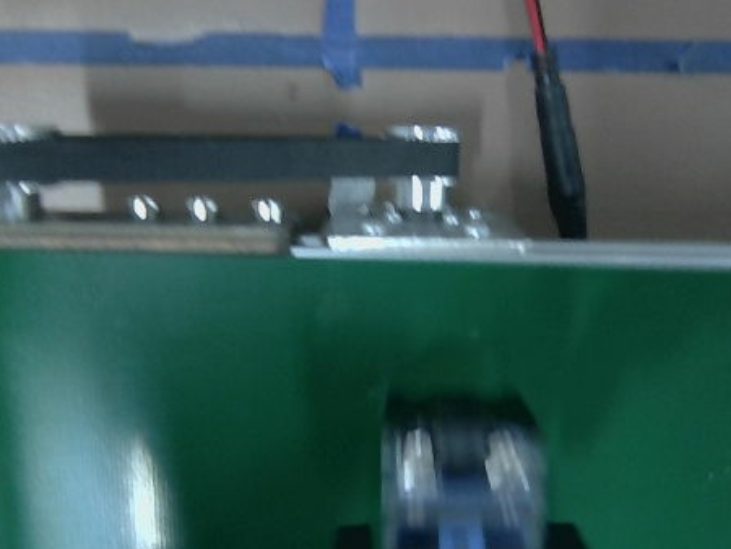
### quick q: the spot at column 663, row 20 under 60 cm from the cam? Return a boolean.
true

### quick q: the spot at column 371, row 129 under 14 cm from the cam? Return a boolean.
false

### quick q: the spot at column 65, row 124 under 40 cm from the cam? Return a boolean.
true

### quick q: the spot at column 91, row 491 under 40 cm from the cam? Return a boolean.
true

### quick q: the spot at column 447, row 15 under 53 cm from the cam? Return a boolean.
true

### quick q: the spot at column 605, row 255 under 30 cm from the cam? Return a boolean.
true

